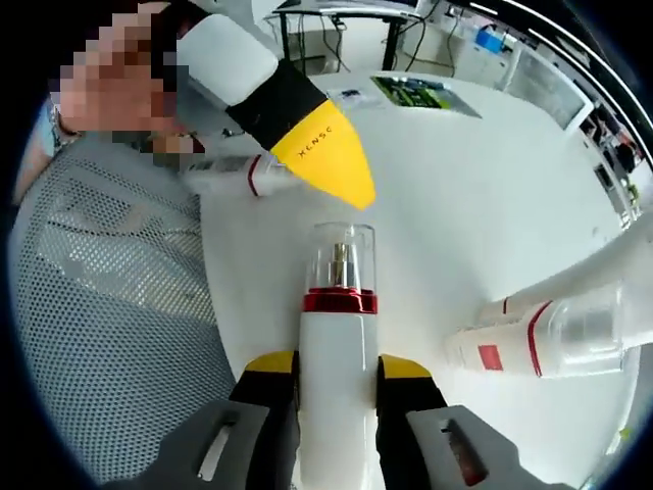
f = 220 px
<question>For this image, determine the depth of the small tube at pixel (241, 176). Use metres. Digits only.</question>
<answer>0.143</answer>
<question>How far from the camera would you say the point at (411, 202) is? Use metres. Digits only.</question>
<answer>0.167</answer>
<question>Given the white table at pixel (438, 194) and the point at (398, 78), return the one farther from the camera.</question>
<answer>point at (398, 78)</answer>
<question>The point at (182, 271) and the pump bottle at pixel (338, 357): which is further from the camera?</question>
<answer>point at (182, 271)</answer>
